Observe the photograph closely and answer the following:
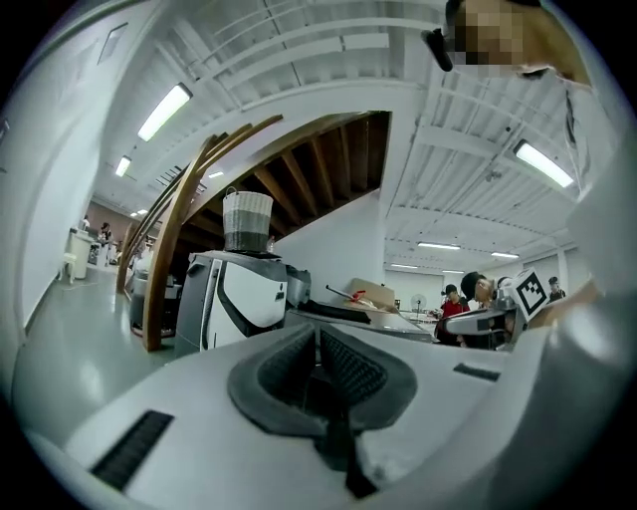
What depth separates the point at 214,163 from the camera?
124.6cm

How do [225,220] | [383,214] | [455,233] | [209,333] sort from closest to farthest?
[209,333] → [225,220] → [383,214] → [455,233]

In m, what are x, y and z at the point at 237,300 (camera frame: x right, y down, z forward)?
(-0.448, 0.268, 0.773)

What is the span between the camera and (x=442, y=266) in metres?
4.82

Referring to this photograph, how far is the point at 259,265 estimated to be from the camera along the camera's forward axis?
2.873 ft

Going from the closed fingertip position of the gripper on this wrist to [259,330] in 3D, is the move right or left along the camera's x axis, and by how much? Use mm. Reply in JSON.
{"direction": "left", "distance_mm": 342}

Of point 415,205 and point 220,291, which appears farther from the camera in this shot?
point 415,205

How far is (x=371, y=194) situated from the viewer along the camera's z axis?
7.316 feet

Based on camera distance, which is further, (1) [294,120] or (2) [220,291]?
(1) [294,120]

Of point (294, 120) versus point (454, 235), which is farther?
point (454, 235)

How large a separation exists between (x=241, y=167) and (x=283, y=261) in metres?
1.44

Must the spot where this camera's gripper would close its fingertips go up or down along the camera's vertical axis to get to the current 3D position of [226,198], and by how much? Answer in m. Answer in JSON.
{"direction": "up", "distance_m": 0.459}

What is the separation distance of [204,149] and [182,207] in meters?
0.68

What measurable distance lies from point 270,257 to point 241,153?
1049 mm

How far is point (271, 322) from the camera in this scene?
89.3cm

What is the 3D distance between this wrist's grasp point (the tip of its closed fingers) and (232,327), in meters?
0.86

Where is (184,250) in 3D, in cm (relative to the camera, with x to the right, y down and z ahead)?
(-163.3, -3.1, 150.9)

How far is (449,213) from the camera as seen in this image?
241.5 cm

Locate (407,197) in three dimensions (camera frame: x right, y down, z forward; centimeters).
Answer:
(165.7, -100.9, 239.8)

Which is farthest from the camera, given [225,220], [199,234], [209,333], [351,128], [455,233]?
[455,233]

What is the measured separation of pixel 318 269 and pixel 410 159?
1801 millimetres

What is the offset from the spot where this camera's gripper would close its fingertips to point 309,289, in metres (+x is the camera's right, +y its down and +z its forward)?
(-0.096, 0.376, 1.628)

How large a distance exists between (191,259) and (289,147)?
3.660 feet

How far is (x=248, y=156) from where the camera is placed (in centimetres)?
111.1

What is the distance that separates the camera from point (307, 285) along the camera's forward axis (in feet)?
5.50

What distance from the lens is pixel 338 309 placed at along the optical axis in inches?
31.75

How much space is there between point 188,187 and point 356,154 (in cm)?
181.8
